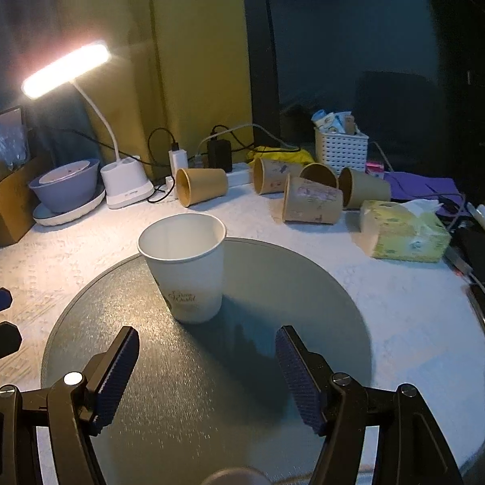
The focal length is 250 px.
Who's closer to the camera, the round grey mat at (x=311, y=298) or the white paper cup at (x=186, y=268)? the white paper cup
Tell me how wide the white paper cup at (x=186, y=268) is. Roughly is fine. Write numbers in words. six centimetres
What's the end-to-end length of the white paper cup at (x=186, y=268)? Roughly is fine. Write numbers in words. ten centimetres
